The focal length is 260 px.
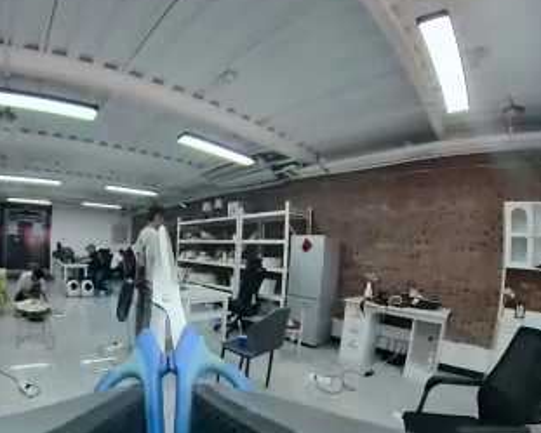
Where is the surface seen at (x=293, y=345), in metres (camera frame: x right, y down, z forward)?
(0.435, 1.921, 3.881)

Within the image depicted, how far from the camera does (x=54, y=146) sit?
350.8 centimetres

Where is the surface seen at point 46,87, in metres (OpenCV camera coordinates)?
(-2.339, -1.615, 2.154)

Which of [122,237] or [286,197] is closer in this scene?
[286,197]

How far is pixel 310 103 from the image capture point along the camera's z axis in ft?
10.87

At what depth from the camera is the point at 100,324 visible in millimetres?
3414

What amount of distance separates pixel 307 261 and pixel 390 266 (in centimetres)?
122.1

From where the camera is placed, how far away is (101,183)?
5.29 meters

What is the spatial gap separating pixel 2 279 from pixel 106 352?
9.314 feet

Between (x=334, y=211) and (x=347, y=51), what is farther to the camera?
(x=334, y=211)

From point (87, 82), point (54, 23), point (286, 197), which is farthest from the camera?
point (286, 197)

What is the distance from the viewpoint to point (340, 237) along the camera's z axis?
452.8 centimetres

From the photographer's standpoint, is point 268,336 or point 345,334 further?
point 345,334

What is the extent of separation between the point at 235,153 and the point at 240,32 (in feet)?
6.03

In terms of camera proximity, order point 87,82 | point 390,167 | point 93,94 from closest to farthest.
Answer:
point 87,82, point 93,94, point 390,167

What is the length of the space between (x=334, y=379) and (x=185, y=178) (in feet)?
16.44

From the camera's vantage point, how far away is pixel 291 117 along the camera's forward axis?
3650mm

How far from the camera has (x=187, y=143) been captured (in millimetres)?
3303

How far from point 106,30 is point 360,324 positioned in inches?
167.44

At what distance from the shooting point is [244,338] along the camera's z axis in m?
2.33

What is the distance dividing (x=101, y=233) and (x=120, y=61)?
505.1cm

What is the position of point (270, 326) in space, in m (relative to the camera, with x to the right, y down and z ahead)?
(0.037, 0.904, 2.148)

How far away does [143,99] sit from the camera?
8.309 feet
